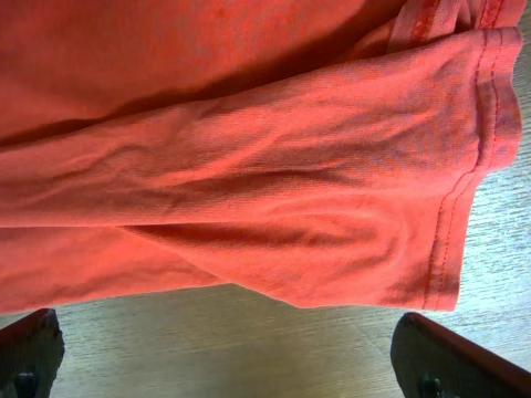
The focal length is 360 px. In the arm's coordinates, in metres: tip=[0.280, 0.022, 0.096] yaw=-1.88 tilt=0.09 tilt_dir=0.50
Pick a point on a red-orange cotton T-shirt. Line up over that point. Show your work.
Red-orange cotton T-shirt: pixel (137, 147)
Where the gripper would land: (240, 193)
Error right in the image ≈ -0.054 m
Error up in the image ≈ 0.023 m
Image right, in the arm's axes = (cos(yaw), sin(yaw)) = (cos(-1.88), sin(-1.88)) = (-0.304, -0.953)
Image up, in the arm's axes = (-sin(yaw), cos(yaw)) = (0.953, -0.304)
Move = error right * image right + error up * image up = -0.054 * (-0.304, -0.953) + 0.023 * (0.953, -0.304) = (0.038, 0.044) m
Target = tip + move = (0.280, 0.022) + (0.038, 0.044) = (0.318, 0.066) m
Length of the move = sqrt(0.038^2 + 0.044^2) = 0.058 m
Lined up to begin with (within 0.02 m)? 0.058 >= 0.02, so no
